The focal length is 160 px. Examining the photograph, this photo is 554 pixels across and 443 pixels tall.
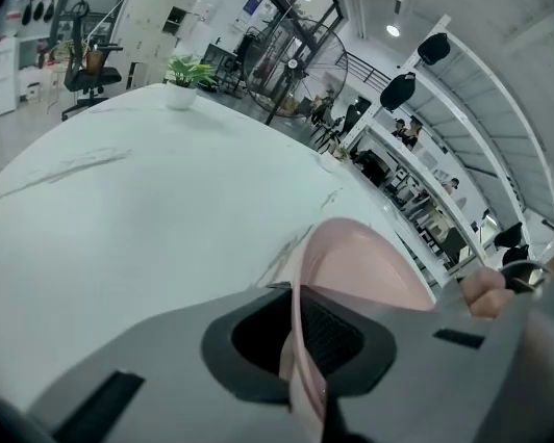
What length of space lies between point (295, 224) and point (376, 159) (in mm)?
2122

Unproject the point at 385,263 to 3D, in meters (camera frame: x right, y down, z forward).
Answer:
(0.157, 0.064, 0.195)

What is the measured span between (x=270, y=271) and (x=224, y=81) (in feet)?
13.00

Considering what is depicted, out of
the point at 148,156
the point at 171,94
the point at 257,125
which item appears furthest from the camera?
the point at 257,125

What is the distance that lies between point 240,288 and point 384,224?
43.1 cm

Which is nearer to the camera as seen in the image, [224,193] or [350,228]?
[224,193]

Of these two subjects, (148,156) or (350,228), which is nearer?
(148,156)

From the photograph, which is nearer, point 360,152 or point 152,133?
point 152,133

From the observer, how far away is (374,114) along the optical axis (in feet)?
2.26

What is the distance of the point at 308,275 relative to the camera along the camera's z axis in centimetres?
14.6

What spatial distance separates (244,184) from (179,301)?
138mm

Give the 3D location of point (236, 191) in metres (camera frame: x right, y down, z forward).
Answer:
(-0.044, -0.032, 0.169)

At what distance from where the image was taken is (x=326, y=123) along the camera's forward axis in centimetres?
292.0

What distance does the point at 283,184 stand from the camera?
0.23 m

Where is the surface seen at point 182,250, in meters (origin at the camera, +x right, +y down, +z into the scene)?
(-0.066, 0.021, 0.103)

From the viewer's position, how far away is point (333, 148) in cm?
36.5

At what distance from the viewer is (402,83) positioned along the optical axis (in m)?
0.48

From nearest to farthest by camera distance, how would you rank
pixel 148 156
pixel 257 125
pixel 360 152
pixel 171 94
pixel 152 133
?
pixel 148 156 < pixel 152 133 < pixel 171 94 < pixel 257 125 < pixel 360 152

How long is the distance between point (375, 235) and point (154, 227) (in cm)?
25.3

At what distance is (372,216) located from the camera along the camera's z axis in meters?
0.36

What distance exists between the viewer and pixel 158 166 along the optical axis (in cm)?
13.2

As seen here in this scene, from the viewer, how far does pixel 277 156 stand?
29.1 cm

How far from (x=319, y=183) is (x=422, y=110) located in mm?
1364
